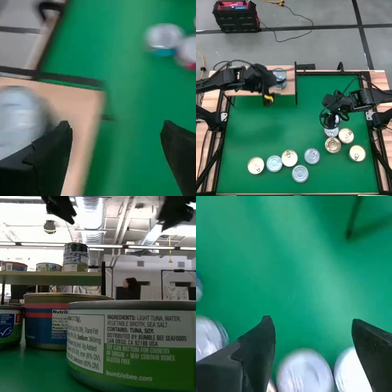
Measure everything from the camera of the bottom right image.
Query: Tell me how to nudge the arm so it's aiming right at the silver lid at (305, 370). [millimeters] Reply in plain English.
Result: Move 2 millimeters left and 142 millimeters down.
